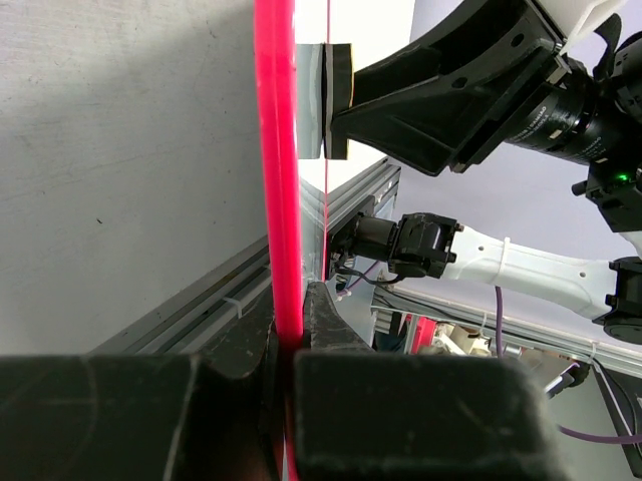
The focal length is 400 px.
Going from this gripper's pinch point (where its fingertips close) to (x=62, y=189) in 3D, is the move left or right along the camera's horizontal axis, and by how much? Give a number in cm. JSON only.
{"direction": "left", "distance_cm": 10.2}

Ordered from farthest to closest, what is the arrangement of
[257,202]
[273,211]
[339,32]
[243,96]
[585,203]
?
[585,203] > [339,32] > [257,202] > [243,96] > [273,211]

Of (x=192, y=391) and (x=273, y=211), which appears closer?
(x=192, y=391)

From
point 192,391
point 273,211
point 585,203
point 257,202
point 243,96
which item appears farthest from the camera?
point 585,203

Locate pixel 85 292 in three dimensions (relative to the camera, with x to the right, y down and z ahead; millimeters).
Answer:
(-111, 23, 190)

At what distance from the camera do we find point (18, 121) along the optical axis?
0.15m

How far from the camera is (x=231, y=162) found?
277 millimetres

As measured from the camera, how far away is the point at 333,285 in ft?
1.91

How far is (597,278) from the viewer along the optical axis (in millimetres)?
473

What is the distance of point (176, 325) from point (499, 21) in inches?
11.18

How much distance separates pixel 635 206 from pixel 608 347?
0.65 metres

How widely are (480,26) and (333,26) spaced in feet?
0.59

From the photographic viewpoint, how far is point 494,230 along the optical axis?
805 mm

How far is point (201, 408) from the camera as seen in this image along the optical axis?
0.144 ft

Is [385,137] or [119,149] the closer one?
[119,149]

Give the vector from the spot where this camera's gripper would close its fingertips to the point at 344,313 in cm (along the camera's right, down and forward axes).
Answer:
(6.0, 10.4, 54.3)

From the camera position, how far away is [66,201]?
0.558 feet

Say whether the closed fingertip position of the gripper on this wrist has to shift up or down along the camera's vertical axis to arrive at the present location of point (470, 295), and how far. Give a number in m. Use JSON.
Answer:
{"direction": "down", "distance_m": 0.096}

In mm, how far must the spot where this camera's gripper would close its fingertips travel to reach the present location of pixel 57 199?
111

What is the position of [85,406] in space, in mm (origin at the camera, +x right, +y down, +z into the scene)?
(-19, 13, 32)

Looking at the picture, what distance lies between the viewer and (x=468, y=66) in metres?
0.22

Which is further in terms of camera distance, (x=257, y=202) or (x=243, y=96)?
(x=257, y=202)

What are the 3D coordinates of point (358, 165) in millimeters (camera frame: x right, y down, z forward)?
(64, -111, 558)

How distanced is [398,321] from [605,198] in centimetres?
97.5

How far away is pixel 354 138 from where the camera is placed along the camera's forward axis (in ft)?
0.84

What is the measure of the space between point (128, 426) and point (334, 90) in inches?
9.15
